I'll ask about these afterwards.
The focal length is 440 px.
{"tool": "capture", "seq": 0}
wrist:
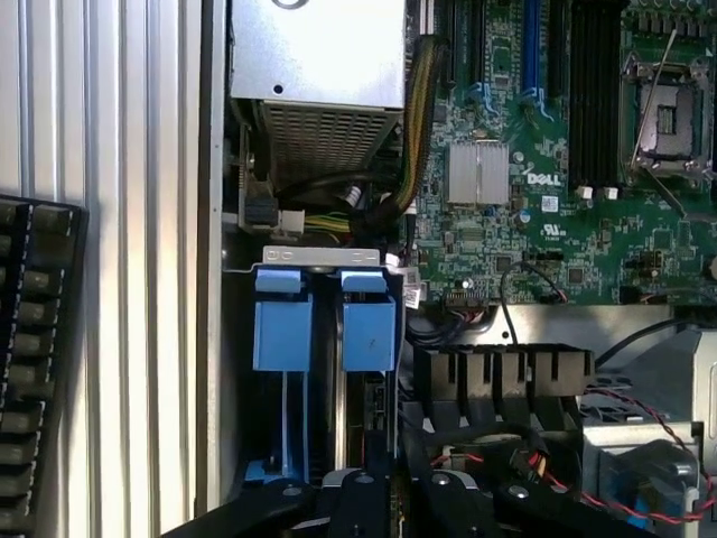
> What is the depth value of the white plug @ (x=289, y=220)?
21.4 centimetres.
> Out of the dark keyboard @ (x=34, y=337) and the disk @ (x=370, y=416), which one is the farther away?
The dark keyboard.
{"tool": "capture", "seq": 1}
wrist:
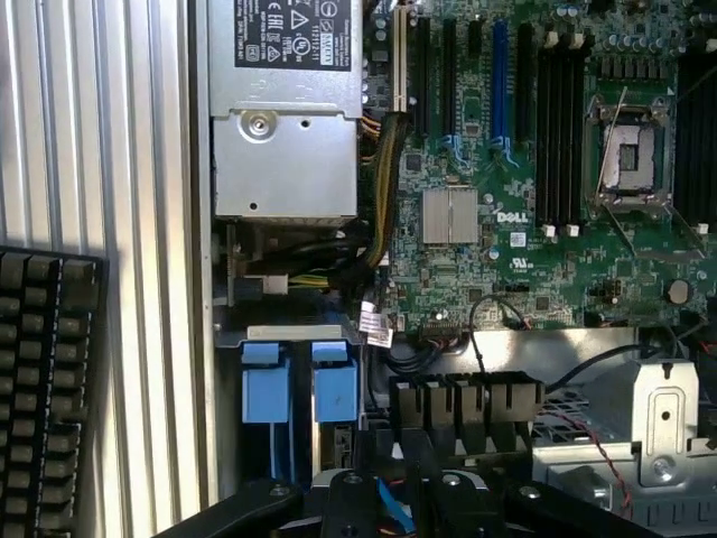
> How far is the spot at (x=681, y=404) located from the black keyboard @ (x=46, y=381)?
44.5 centimetres.
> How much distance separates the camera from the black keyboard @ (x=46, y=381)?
31.9 centimetres.
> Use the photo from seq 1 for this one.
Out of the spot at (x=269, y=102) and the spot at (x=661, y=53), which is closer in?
The spot at (x=269, y=102).
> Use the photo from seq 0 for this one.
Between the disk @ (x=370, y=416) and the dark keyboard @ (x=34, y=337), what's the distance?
21.9 centimetres.
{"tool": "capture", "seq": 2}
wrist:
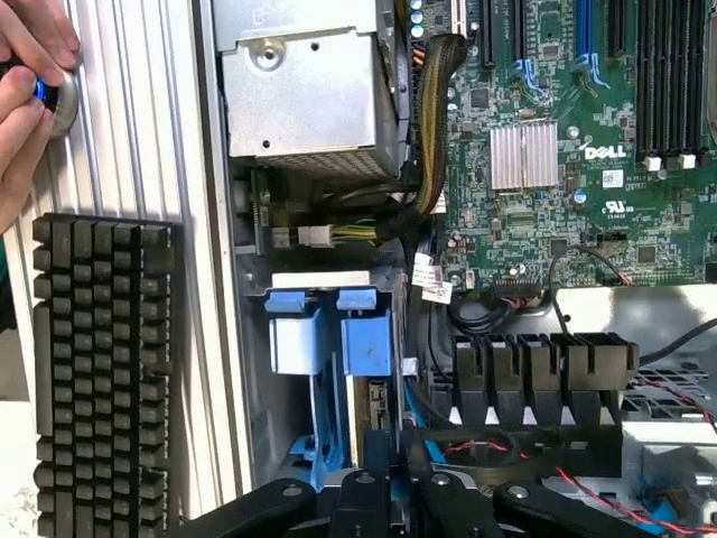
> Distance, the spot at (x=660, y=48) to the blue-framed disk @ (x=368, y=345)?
26.9 centimetres.
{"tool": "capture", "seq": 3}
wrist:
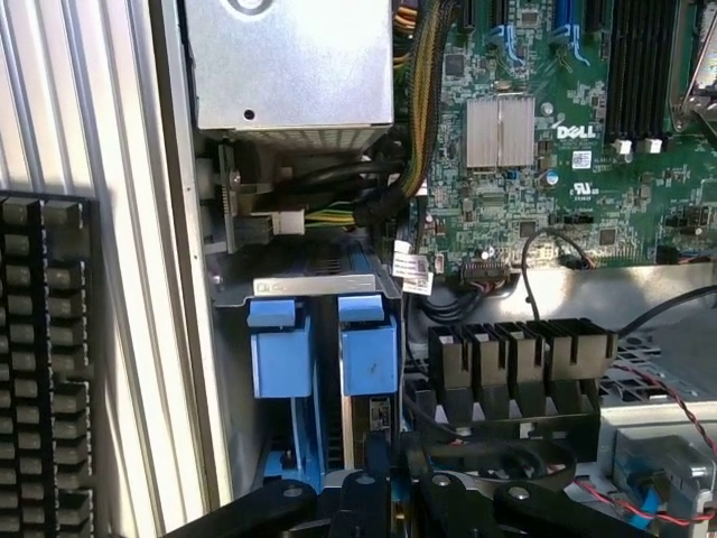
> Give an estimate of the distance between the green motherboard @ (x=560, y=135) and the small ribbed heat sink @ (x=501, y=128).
4.4 centimetres.
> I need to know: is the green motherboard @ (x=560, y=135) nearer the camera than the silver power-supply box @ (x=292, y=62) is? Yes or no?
No.
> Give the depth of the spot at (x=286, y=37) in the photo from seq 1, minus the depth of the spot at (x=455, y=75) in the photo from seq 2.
-11.3 centimetres.
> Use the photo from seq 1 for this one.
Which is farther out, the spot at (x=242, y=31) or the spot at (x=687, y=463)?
The spot at (x=687, y=463).
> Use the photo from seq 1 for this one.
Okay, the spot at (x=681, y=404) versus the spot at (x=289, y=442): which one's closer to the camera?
The spot at (x=289, y=442).
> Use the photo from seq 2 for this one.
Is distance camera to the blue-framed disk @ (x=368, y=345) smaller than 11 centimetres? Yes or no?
No.
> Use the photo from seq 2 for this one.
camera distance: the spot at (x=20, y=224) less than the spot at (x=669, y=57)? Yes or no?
No.
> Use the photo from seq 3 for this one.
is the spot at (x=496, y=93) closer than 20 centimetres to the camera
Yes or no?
No.
